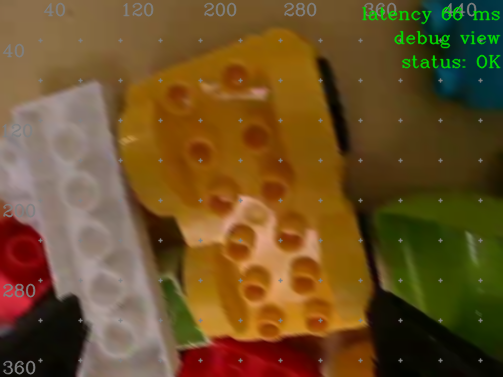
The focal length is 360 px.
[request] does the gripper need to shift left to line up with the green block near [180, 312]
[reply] yes
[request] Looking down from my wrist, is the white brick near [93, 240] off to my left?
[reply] yes
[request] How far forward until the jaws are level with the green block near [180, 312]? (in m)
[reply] Looks like 0.016 m.
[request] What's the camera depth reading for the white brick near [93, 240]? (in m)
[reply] Looks like 0.116 m.
